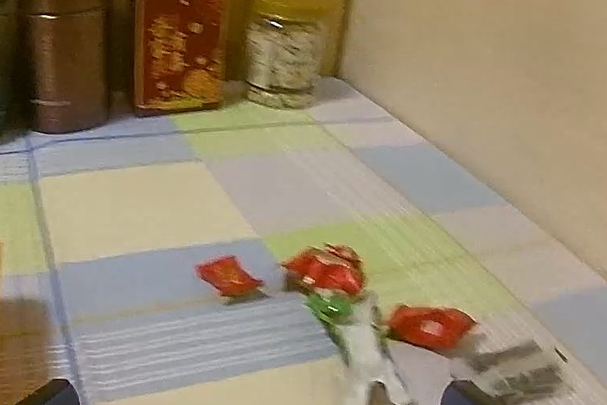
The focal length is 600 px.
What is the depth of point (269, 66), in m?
0.726
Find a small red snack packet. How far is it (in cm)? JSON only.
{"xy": [420, 326], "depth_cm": 40.5}
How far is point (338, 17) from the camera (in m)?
0.835
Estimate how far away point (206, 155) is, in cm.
63.0
